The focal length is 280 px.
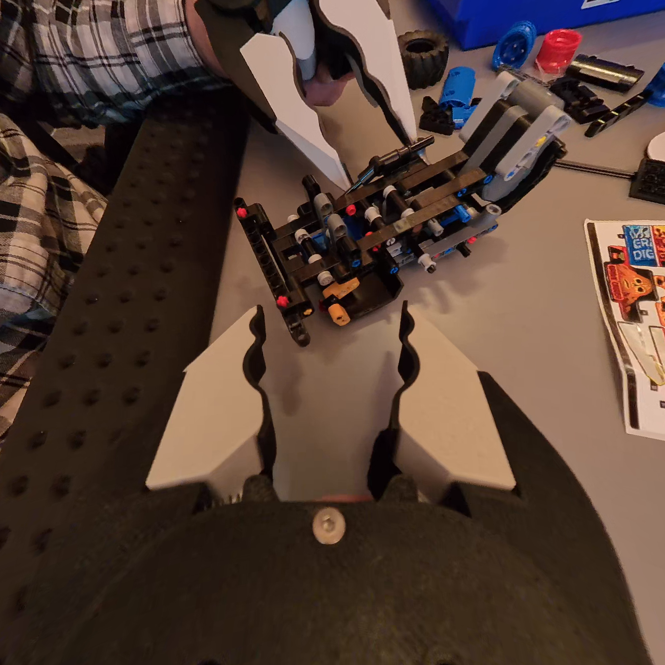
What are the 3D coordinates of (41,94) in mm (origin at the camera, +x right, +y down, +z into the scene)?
(-285, -233, 273)

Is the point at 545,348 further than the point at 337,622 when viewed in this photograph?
Yes

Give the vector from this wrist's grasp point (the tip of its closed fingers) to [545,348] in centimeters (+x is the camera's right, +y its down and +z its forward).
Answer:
(12.5, 2.4, 1.1)

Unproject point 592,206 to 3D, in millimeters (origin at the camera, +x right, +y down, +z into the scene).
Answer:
(188, -91, 202)

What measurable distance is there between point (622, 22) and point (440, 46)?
21.7 centimetres

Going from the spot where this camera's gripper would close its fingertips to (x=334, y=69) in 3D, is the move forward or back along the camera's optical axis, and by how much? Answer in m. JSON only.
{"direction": "forward", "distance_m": 0.048}

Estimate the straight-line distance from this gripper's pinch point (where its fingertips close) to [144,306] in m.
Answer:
0.121

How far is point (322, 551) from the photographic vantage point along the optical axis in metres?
0.046

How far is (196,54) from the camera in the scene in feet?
0.784

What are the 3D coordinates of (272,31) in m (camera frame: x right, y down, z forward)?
(-0.037, -0.187, 0.173)

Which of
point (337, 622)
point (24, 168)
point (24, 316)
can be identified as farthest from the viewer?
point (24, 168)

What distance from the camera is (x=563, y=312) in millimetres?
171

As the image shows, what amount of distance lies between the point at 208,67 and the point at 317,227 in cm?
21.9

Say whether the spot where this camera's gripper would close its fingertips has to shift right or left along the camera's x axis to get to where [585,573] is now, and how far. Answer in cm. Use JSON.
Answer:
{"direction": "right", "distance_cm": 4.2}

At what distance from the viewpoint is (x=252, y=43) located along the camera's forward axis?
160 millimetres

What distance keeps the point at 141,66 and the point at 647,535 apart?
0.473 meters

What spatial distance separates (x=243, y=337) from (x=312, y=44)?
20.7 cm

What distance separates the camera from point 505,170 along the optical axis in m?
0.144

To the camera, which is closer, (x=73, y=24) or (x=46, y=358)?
(x=46, y=358)

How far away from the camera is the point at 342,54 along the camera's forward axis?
0.606 feet

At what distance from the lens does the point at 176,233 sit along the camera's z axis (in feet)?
0.654

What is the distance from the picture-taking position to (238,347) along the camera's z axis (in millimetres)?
99

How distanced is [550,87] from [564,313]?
0.228 m

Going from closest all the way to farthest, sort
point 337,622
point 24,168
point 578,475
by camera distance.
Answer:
1. point 337,622
2. point 578,475
3. point 24,168

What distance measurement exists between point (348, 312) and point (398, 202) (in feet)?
0.222

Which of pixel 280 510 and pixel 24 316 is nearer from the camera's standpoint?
pixel 280 510

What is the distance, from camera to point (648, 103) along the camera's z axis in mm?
240
